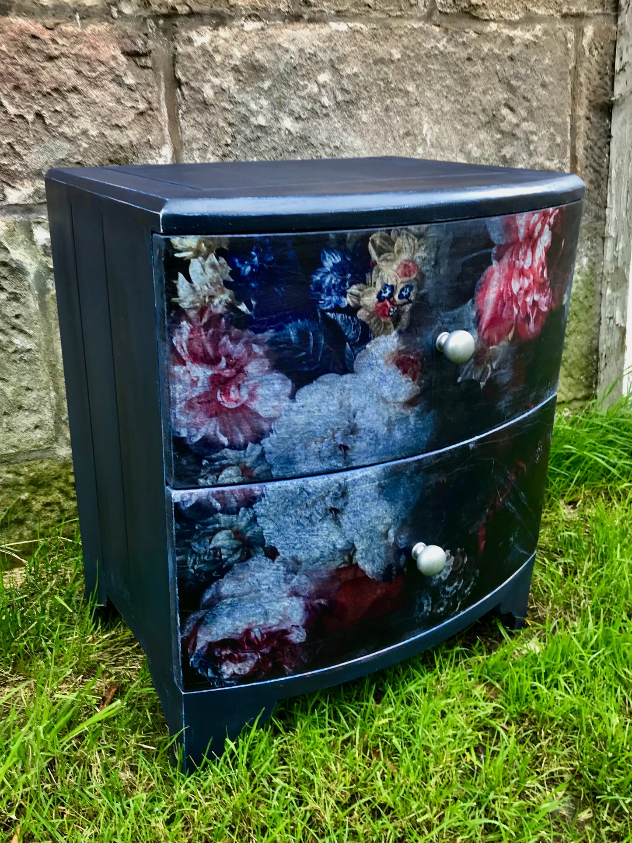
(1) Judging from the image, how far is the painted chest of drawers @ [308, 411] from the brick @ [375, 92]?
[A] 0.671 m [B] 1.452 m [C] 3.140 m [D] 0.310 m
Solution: A
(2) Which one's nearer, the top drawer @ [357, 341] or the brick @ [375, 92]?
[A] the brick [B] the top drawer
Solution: B
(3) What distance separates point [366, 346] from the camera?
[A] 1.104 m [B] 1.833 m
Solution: A
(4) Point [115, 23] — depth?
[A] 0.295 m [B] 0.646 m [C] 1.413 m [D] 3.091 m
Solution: C
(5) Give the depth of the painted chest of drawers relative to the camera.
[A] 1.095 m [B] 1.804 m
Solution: A
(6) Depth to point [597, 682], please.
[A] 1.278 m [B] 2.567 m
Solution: A
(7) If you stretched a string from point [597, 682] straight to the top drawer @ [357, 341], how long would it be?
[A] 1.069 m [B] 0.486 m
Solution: B
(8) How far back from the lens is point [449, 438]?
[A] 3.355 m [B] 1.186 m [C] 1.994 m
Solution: B
